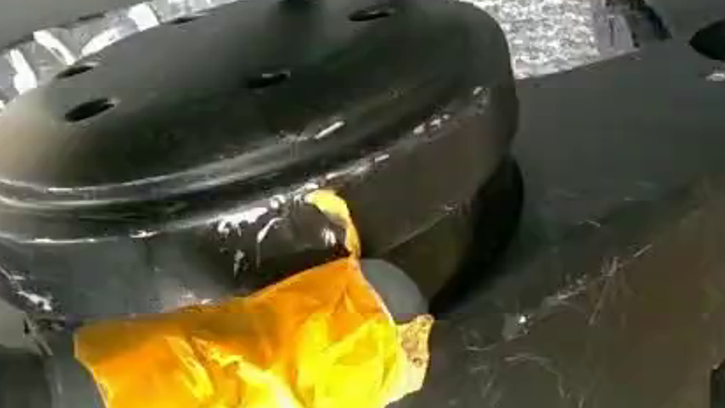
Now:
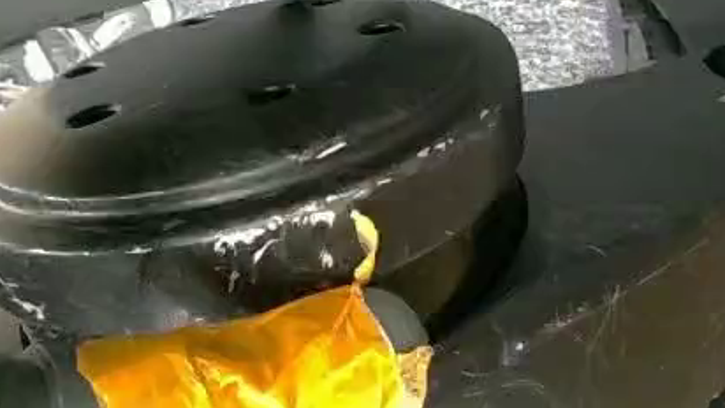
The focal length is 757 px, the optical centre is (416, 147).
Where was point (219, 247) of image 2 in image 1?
[222, 227]
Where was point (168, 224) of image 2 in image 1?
[171, 208]
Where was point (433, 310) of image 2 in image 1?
[437, 288]
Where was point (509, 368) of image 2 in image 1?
[512, 341]
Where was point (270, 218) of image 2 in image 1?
[271, 197]
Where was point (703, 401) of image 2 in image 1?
[703, 373]
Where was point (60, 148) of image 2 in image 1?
[61, 141]
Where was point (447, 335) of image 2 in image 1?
[450, 310]
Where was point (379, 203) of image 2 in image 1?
[378, 178]
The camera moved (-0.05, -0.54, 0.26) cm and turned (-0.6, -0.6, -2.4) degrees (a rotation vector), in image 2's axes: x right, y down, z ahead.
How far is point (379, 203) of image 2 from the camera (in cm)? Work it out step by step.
Match in image 1: (378, 178)
Lens distortion: small
With the camera's turn undone = (378, 178) rotated by (0.6, 0.6, 2.4) degrees = (385, 169)
Parallax in y = 169 - 203 = -34 px
Pixels from centre = 169 - 147 = 22 px
Depth = (focal length * move down - pixels from centre * move ahead) / parallax = (757 * (-0.54) - 22 * 0.26) / (-34) = (-408.78 - 5.72) / (-34) = -414.5 / (-34) = 12.2 cm
